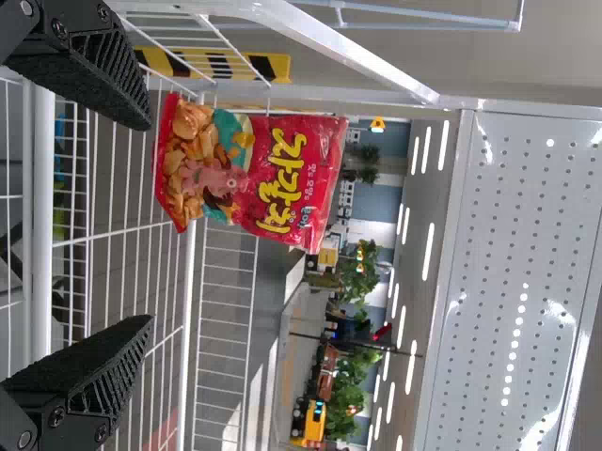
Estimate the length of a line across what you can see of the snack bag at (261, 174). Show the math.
Actual size ≈ 21.3 cm
Endpoints: (157, 157), (334, 187)
Size in the image = √((334 - 157)² + (187 - 157)²) = 180 px
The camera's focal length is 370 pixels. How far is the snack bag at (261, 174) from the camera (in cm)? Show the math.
Depth = focal length × actual size / size in the image = 370 × 21.3 / 180 = 43.8 cm
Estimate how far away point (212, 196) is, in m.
0.434
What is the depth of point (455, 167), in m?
0.456
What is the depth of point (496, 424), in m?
0.485
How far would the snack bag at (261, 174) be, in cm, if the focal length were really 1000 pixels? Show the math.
Depth = focal length × actual size / size in the image = 1000 × 21.3 / 180 = 118.3 cm
